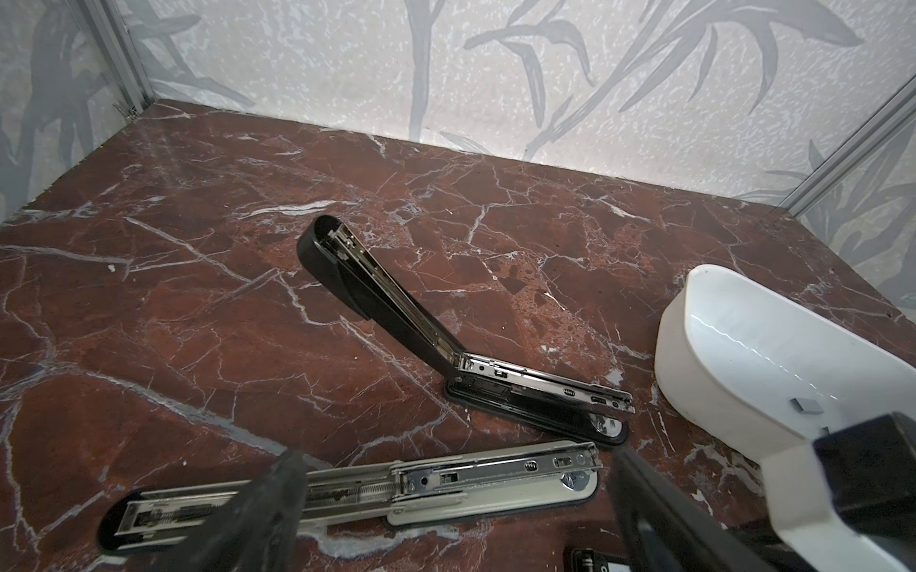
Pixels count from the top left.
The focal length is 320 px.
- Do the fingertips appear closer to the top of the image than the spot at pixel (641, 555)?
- Yes.
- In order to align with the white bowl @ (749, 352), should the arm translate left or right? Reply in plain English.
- Looks like right.
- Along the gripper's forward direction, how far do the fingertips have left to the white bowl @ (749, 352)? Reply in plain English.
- Still 8.9 inches.
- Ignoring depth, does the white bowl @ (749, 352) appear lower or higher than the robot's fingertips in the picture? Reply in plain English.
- In the picture, the white bowl @ (749, 352) appears higher than the robot's fingertips.
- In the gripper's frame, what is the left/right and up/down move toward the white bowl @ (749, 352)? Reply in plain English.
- Move the gripper 13.2 inches right and 5.5 inches down.
